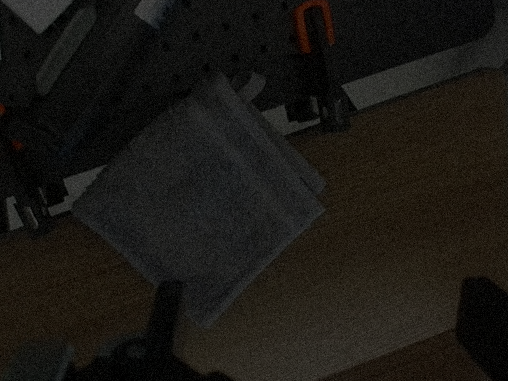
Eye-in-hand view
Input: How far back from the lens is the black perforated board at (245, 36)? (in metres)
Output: ~0.421 meters.
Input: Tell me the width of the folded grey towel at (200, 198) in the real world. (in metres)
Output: ~0.182 meters.
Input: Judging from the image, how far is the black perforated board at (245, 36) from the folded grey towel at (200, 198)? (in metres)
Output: ~0.143 meters.
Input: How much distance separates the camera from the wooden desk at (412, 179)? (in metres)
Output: ~0.512 meters.
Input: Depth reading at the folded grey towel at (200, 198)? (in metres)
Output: ~0.464 meters.
